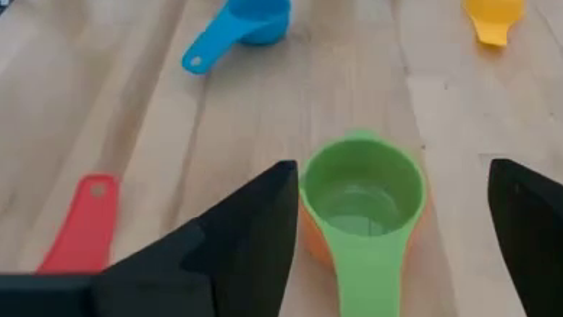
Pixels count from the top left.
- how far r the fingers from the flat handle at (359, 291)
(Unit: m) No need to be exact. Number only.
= 0.16
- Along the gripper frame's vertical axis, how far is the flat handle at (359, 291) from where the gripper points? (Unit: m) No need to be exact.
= down 0.13
